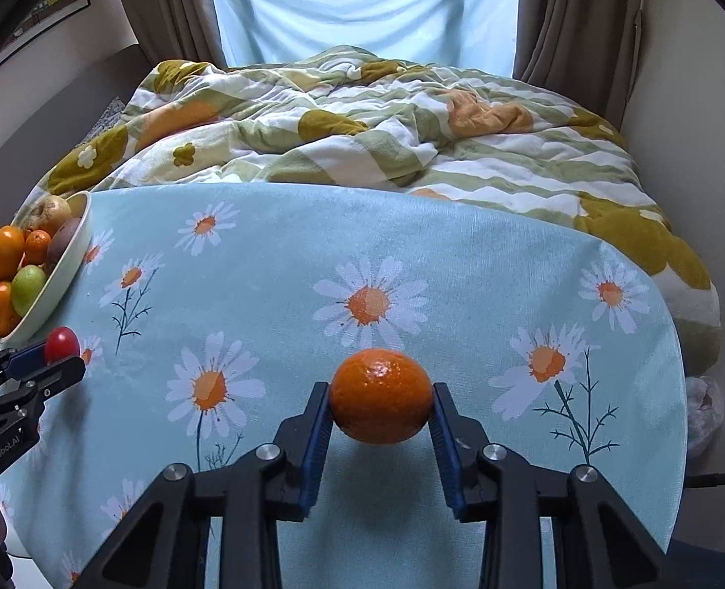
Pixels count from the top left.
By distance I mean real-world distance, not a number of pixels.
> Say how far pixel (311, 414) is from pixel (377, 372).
26 mm
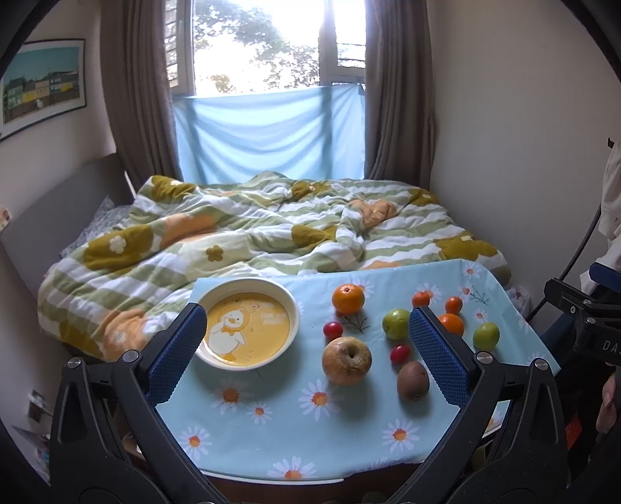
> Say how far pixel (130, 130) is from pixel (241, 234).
1169 mm
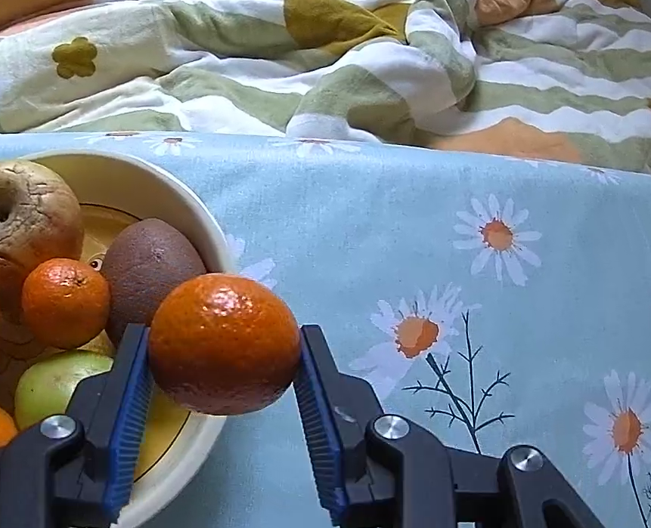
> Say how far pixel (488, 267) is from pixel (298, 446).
130 mm
